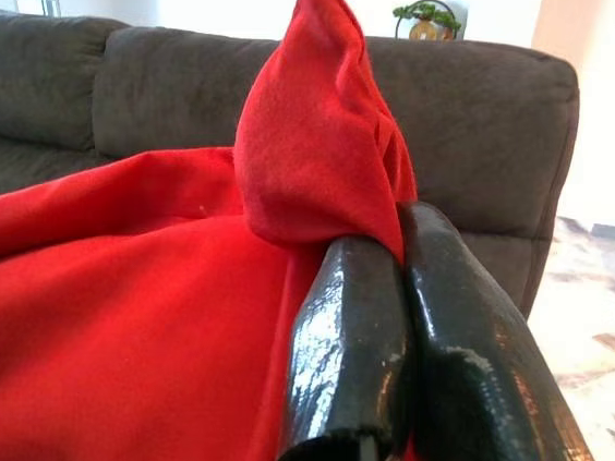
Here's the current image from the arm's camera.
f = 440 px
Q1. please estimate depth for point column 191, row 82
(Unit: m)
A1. Approximately 0.578 m.

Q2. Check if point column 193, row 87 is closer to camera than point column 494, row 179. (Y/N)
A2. N.

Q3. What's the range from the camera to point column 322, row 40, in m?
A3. Approximately 0.088 m.

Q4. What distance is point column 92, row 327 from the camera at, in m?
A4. Approximately 0.104 m.

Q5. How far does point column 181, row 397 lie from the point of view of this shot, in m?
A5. Approximately 0.087 m.

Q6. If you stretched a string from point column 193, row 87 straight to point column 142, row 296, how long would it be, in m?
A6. Approximately 0.525 m.

